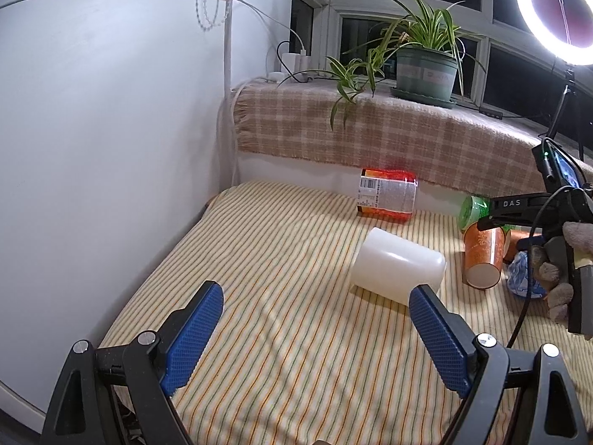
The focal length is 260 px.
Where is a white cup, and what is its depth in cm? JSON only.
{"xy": [390, 264], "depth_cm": 26.6}
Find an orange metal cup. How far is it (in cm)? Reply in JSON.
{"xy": [484, 247], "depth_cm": 29.7}
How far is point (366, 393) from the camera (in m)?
0.197
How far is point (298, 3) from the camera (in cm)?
72.8
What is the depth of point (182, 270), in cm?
31.4
